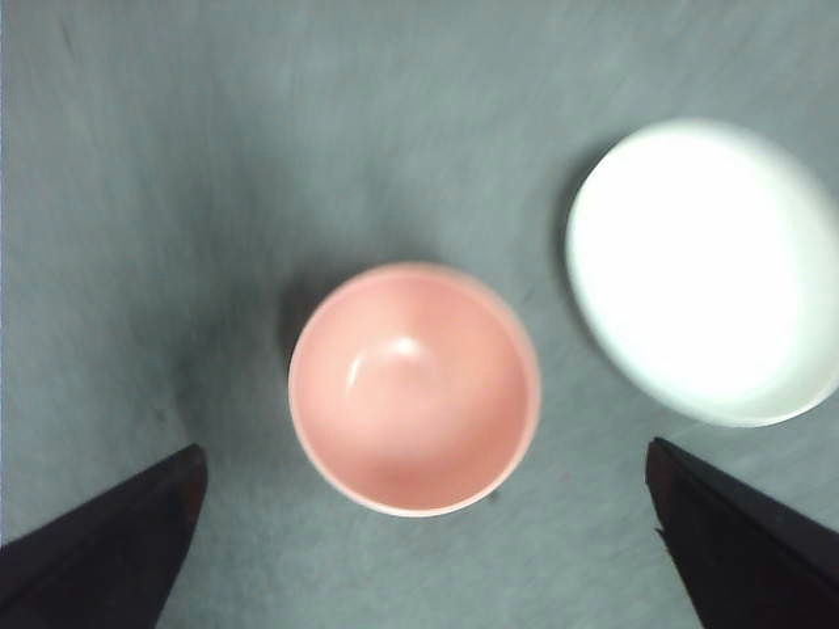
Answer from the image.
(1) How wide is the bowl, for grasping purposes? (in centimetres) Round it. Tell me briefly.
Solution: 12 centimetres wide.
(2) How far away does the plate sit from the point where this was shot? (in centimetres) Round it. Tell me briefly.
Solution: Around 40 centimetres.
